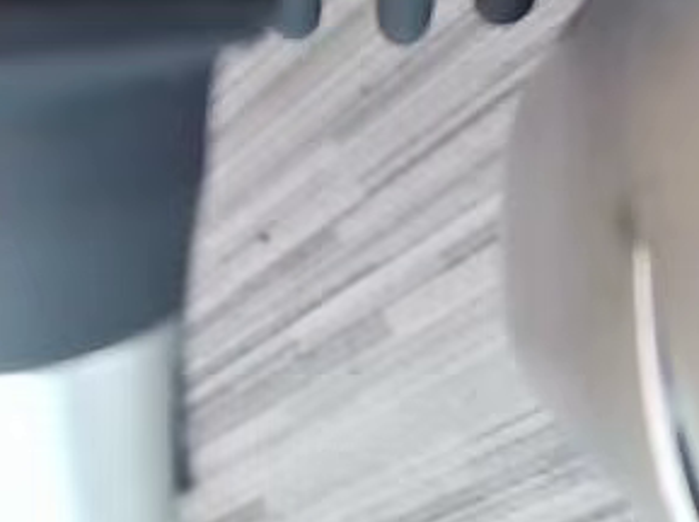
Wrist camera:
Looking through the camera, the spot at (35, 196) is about 0.061 m away.
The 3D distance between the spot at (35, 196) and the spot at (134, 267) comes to 0.035 m.
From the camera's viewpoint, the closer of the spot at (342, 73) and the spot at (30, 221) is the spot at (30, 221).
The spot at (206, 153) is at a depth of 0.070 m.
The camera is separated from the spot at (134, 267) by 0.095 m.
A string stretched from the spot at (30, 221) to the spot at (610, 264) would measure 0.105 m.
